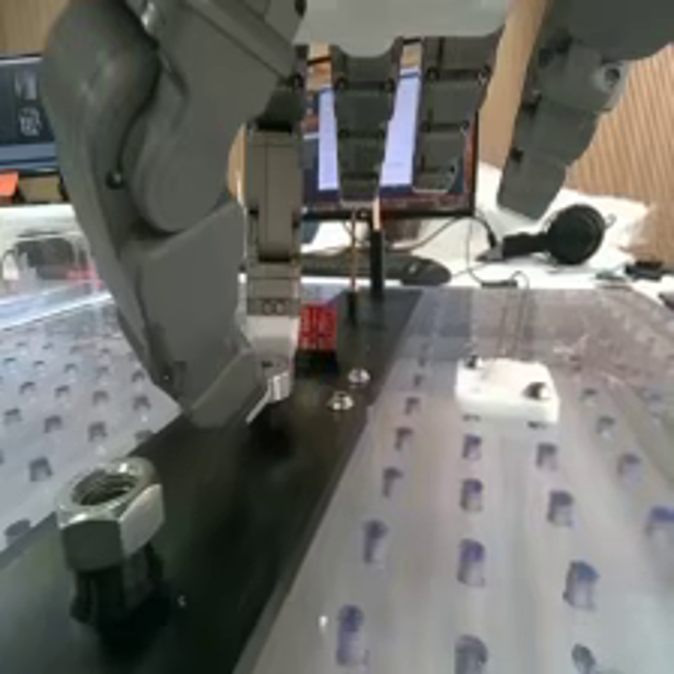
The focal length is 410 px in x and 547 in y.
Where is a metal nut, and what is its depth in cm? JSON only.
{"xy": [109, 510], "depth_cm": 7.8}
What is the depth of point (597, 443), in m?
0.142
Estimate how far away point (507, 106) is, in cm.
229.9
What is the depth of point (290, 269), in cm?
14.3
